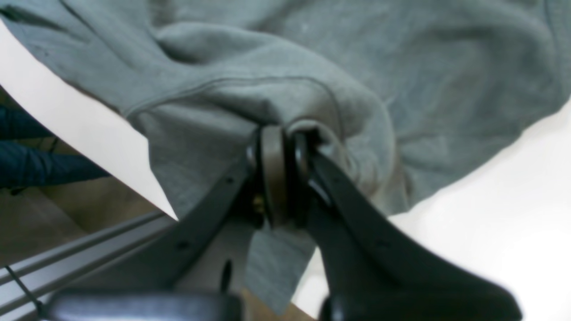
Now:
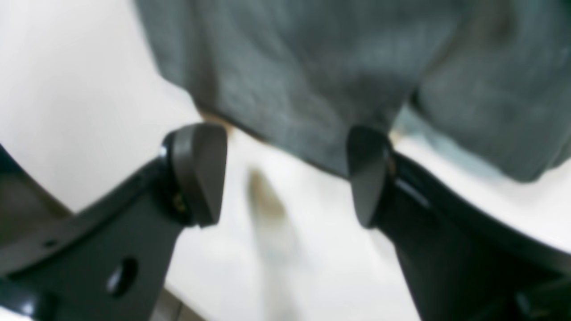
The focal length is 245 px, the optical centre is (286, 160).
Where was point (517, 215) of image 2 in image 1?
[531, 153]
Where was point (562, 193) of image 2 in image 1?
[570, 131]
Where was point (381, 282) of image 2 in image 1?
[412, 227]
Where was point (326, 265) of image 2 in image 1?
hidden
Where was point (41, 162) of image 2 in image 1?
[105, 147]
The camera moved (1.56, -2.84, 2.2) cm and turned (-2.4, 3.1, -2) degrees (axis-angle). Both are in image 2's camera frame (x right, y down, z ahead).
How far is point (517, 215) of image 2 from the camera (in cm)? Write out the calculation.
In image 1: (531, 153)
Lens distortion: small
Corrected for the turn = (531, 153) rotated by (2.4, -3.1, 2) degrees = (506, 151)
Parallax in y = 151 − 215 = -64 px
Pixels from centre = 151 − 160 = -9 px
Depth = (focal length × move down − pixels from centre × move ahead) / parallax = (245 × (-2.84) − (-9) × 2.2) / (-64) = (-695.8 − (-19.8)) / (-64) = -676 / (-64) = 10.6 cm
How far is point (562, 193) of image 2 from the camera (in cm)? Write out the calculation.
In image 1: (570, 131)
Lens distortion: too large to triangulate
Estimated depth ≈ 10.1 cm
